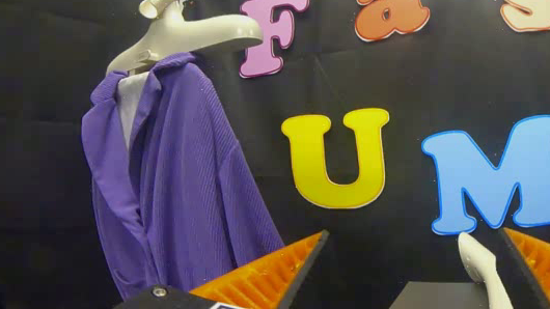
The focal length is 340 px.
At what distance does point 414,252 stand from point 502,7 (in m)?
0.77

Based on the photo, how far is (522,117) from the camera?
61.1 cm

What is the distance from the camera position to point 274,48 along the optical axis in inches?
41.01

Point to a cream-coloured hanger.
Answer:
(187, 34)

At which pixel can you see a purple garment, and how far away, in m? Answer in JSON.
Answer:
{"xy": [176, 192], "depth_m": 0.416}

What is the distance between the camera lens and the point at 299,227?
3.188 ft

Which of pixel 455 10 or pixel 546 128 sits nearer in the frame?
pixel 546 128

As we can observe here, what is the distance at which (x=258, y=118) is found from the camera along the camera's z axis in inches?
41.45

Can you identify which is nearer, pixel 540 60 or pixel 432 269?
pixel 540 60

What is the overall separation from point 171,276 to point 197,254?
2.83 inches

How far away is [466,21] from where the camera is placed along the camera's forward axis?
0.70 metres

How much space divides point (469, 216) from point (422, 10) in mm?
640

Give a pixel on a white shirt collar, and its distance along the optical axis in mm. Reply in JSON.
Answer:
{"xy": [130, 104], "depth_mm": 508}

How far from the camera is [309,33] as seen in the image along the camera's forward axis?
0.99 metres

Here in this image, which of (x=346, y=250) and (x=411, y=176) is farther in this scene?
(x=346, y=250)

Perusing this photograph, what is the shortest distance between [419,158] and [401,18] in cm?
45.0

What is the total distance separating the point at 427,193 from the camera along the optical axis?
766mm

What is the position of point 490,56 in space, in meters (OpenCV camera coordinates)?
(0.506, -0.264, 0.659)

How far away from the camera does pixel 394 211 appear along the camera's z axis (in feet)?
2.67

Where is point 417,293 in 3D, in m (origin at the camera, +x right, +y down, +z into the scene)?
(0.188, 0.255, 0.453)
